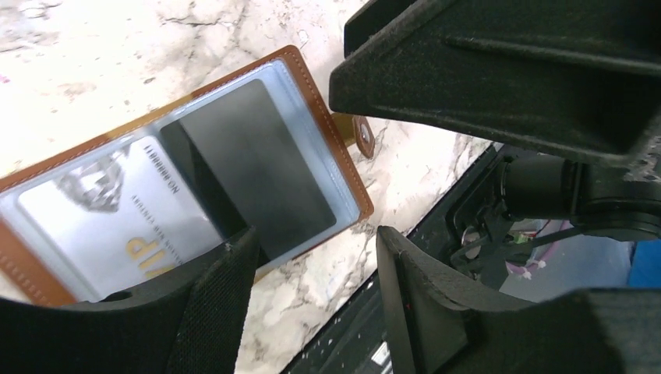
Splitting the image with a vertical line between the pale grey credit card at x=115, y=212 and the wallet, is the pale grey credit card at x=115, y=212 in the left or right part?
Options: right | left
=> left
Suppose you stand behind the camera facing the same way. Which shoulder, left or right, is the wallet closer to?
Options: right | left
=> left
Starting from the centre of the picture, which direction leads away from the brown card holder at x=21, y=265, right or left?
Options: left | right
=> right
Right or left: which direction should I push the pale grey credit card at x=115, y=212 to close its gap with the photo's centre line?
Options: right | left
=> right
Would pulling the brown card holder at x=21, y=265 to the left bring it closer to the centre of the photo?
Options: yes | no
=> no
